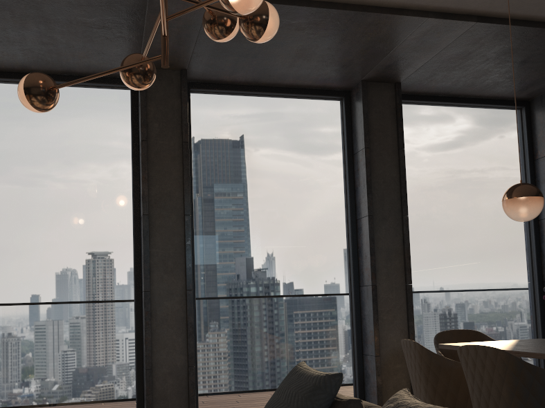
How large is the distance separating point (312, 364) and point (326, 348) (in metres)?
0.18

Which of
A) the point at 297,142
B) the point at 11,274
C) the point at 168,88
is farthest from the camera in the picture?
the point at 297,142

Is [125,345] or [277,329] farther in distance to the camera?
[277,329]

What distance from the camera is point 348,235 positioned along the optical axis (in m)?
5.54

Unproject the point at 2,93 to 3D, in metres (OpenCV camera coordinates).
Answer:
(-2.17, -0.88, 4.97)

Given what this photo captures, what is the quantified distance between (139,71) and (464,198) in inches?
147

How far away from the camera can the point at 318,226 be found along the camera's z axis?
5477 mm

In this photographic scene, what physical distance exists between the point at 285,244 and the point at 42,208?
2.04 metres

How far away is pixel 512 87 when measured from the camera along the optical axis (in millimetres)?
5852

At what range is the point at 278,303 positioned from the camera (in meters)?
5.26

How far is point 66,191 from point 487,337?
11.3 feet

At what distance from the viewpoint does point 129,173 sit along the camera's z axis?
5.12m

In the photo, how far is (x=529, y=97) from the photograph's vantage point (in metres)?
6.14

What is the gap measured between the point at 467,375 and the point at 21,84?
2523 mm

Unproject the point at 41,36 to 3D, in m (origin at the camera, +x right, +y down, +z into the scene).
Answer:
(-1.63, -1.18, 4.40)

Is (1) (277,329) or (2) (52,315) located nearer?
(2) (52,315)

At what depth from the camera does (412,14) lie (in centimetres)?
436

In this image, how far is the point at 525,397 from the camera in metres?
2.60

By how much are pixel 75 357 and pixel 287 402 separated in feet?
9.43

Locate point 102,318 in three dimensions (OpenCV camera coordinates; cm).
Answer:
(-138, 92, 485)

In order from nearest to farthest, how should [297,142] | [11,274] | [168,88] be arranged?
[11,274] < [168,88] < [297,142]

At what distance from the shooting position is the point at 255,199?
5.37m

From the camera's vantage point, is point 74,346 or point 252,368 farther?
point 252,368
